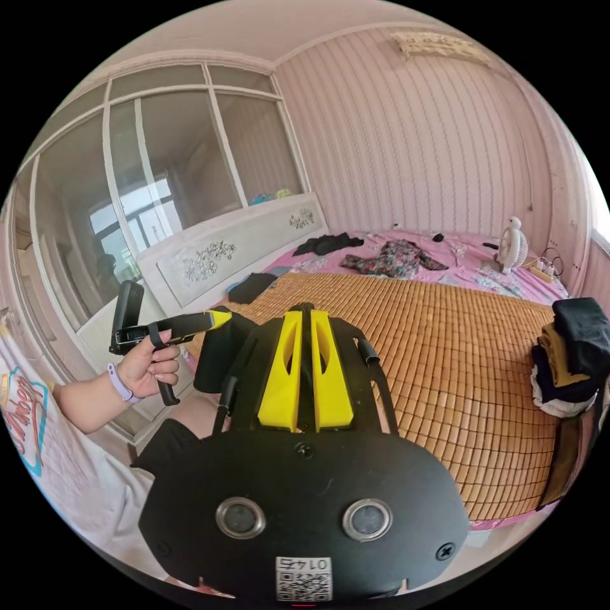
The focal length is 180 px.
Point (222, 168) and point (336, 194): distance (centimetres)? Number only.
117.9
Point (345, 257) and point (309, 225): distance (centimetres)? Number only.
81.6
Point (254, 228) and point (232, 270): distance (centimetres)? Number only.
38.7
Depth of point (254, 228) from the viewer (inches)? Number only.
50.7
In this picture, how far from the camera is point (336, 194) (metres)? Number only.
1.678
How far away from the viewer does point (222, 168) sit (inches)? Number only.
43.3
